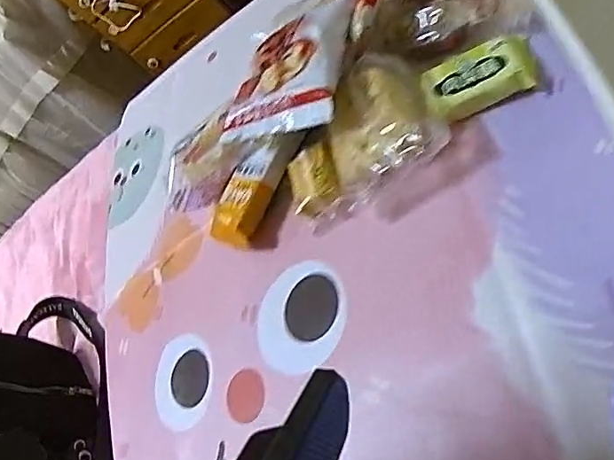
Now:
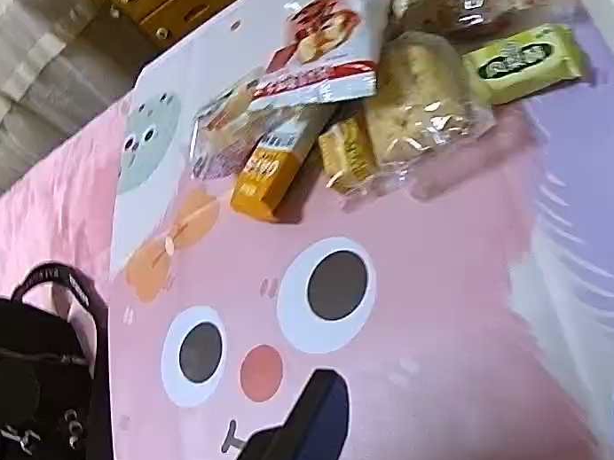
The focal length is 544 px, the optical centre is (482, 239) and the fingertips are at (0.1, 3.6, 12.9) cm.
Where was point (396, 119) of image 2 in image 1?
[357, 142]
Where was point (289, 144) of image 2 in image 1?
[261, 173]
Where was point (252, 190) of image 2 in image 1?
[228, 219]
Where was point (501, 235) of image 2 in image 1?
[463, 250]
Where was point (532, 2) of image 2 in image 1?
[485, 15]
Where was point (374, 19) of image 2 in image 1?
[331, 46]
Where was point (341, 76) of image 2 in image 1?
[301, 104]
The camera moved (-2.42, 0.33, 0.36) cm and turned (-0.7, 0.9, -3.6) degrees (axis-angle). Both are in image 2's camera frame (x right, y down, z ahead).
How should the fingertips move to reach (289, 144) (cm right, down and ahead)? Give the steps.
In image 1: (261, 173)
Lens distortion: too large to triangulate
Estimated depth ≈ 32.2 cm
Right of the camera ≈ -12.1 cm
Down from the camera ≈ -6.0 cm
Offset = (right, down, depth) - fingertips = (-12.1, -6.0, 32.2) - (0.1, 3.6, 12.9) = (-12.2, -9.6, 19.3) cm
Is that point where the fingertips would close? no
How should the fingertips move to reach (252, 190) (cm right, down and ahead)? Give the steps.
In image 1: (228, 219)
Lens distortion: too large to triangulate
Estimated depth ≈ 32.2 cm
Right of the camera ≈ -14.6 cm
Down from the camera ≈ -3.2 cm
Offset = (right, down, depth) - fingertips = (-14.6, -3.2, 32.2) - (0.1, 3.6, 12.9) = (-14.7, -6.8, 19.3) cm
Is that point where the fingertips would close? no
